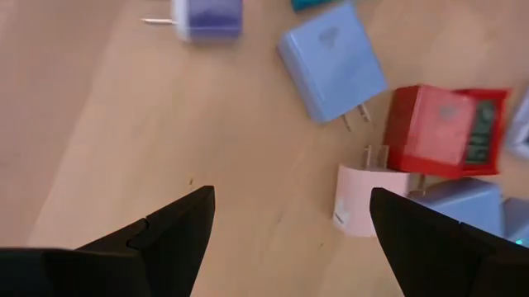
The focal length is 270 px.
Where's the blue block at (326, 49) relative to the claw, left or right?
right
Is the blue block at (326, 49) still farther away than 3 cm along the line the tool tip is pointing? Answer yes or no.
yes
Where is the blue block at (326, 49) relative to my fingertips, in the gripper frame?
right: 2.1 cm / up: 5.8 cm / forward: 5.6 cm
